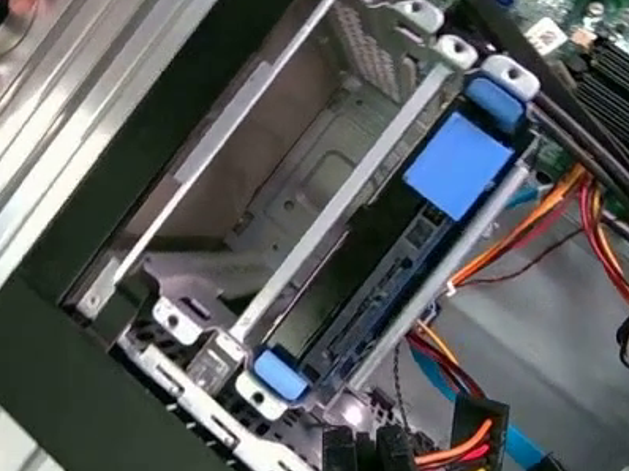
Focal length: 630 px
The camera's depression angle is 80°.
